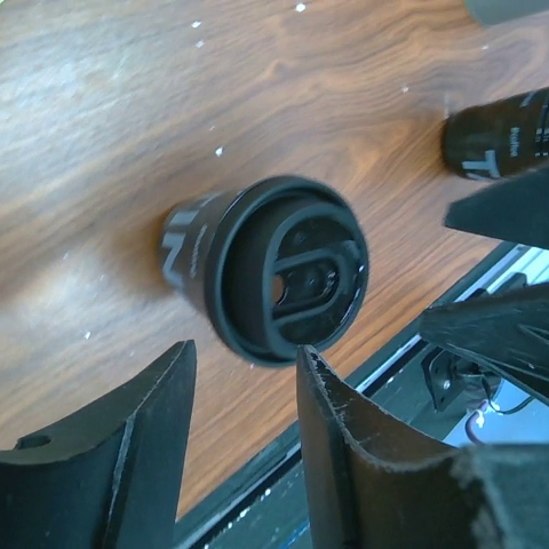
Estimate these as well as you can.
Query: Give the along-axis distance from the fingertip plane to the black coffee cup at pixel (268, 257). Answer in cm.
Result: 4.2 cm along the approach axis.
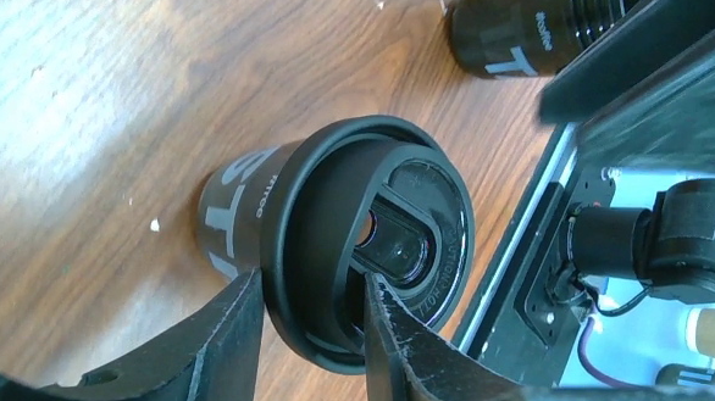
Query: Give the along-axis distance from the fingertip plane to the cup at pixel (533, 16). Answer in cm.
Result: 18.1 cm along the approach axis.
